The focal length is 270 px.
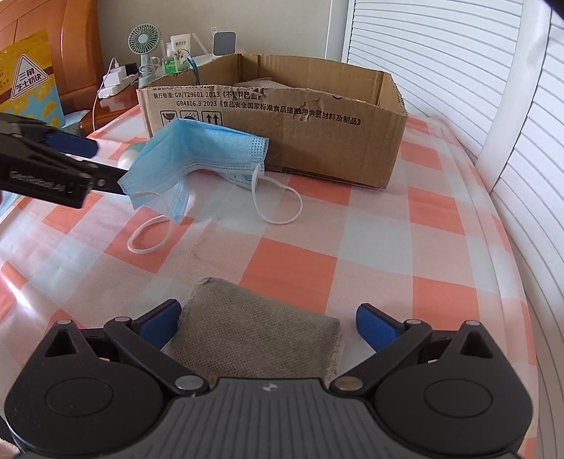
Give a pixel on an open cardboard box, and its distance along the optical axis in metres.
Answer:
(315, 119), 0.204 metres

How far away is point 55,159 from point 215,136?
0.130 m

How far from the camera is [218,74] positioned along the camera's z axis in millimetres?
355

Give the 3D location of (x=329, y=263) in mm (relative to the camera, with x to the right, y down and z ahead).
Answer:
(32, 23, 180)

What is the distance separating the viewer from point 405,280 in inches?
6.69

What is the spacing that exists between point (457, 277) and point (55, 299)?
29.7 centimetres

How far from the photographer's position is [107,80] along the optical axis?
0.605 m

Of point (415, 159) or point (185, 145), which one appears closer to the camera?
point (185, 145)

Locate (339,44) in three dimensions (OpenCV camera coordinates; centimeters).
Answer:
(22.2, -68.8, 81.8)

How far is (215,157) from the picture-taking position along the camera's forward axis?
220 millimetres

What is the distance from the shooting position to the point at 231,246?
185 mm

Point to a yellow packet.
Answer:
(22,80)

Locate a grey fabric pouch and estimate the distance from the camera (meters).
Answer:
[257, 337], 0.116 meters

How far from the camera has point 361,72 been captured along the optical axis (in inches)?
14.36

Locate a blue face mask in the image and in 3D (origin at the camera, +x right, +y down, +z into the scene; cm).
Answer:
[203, 152], at (-6.7, -6.6, 21.8)

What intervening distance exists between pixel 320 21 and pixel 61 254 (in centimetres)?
103.5

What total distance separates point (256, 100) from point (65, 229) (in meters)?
0.204

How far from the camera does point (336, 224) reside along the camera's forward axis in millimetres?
206

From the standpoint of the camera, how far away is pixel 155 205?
0.179m

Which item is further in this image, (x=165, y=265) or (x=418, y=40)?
(x=418, y=40)

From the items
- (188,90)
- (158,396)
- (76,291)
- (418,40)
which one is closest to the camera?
(158,396)
